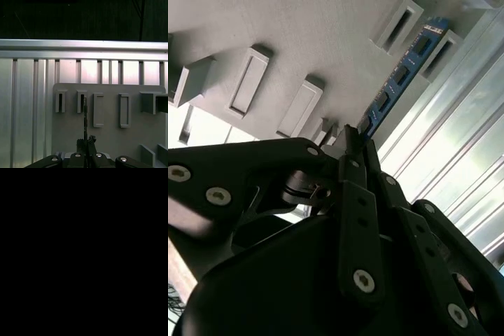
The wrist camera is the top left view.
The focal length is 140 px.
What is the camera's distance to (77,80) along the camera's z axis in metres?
0.258

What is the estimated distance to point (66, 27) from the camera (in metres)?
1.076

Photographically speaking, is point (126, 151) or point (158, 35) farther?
point (158, 35)

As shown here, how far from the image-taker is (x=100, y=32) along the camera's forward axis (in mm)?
1094

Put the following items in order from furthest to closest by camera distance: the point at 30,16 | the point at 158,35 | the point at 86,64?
1. the point at 158,35
2. the point at 30,16
3. the point at 86,64

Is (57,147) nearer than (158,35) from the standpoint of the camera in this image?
Yes

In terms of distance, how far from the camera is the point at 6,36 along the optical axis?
1.042 m

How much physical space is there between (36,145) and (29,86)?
4.25 inches

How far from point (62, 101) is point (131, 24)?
3.614 ft

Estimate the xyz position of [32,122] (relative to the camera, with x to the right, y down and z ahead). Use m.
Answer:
(-0.095, 0.071, 0.247)

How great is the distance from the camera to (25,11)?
1.060 meters

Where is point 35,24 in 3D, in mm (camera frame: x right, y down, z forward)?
(-375, -466, 1061)

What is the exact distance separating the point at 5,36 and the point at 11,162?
1.065 m

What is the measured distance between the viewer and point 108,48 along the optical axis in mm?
265

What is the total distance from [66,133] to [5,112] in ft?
0.388

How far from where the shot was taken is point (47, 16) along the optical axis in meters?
1.070

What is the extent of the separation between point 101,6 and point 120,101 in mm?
1076

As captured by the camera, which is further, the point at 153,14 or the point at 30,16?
the point at 153,14

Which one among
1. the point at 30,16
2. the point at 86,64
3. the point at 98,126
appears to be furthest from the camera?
the point at 30,16

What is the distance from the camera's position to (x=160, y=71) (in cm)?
27.6

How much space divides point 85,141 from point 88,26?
106.6 centimetres

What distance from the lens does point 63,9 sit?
108.2 centimetres

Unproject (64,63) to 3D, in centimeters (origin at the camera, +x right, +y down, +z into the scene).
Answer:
(-3.6, -3.8, 25.7)
